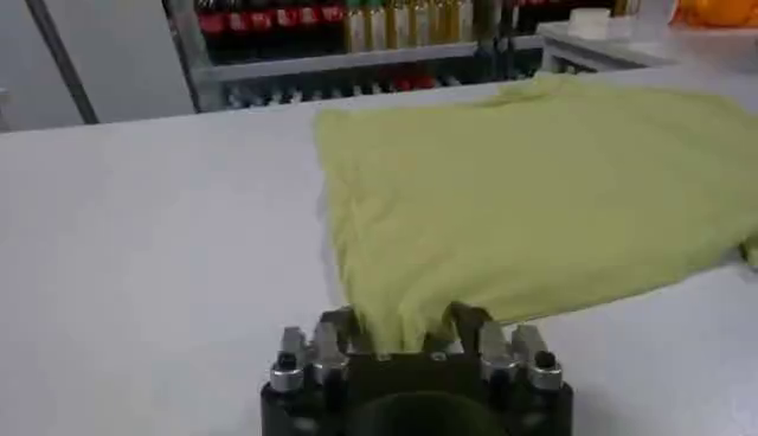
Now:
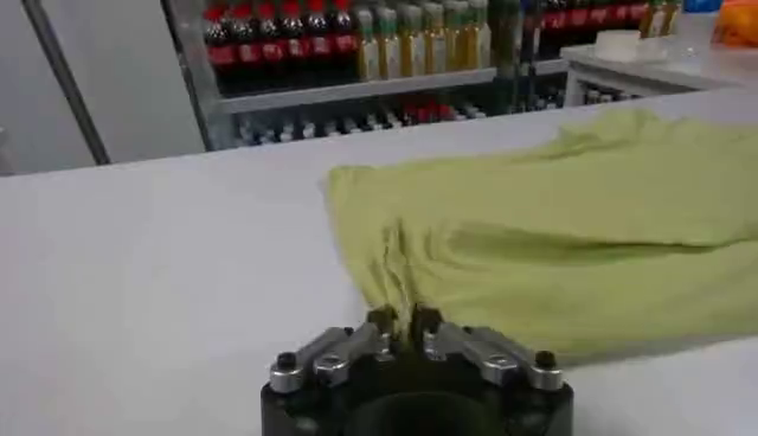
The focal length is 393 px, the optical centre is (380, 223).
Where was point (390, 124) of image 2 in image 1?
[373, 93]
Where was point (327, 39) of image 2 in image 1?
[314, 10]
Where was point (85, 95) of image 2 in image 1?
[74, 59]
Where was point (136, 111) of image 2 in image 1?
[126, 77]
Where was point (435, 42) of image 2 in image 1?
[418, 14]
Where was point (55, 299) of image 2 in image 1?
[82, 224]
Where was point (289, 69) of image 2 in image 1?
[277, 38]
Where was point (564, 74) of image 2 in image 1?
[539, 49]
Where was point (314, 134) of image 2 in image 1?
[301, 101]
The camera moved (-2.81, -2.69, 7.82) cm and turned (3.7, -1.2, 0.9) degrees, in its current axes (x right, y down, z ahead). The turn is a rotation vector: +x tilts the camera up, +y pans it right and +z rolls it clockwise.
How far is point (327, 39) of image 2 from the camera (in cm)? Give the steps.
Same point in image 1: (314, 10)
Lens distortion: small
Corrected for the turn = (314, 10) rotated by (-3.7, 1.2, -0.9) degrees = (321, 43)
Disparity in x = 321 - 327 = -6 px, too small to triangulate
Depth by eye: about 114.6 cm
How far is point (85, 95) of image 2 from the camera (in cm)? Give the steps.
Same point in image 1: (74, 59)
Lens distortion: small
Corrected for the turn = (74, 59) rotated by (-3.7, 1.2, -0.9) degrees = (92, 95)
Disparity in x = 92 - 85 = 7 px, too small to triangulate
Depth by eye: about 158.8 cm
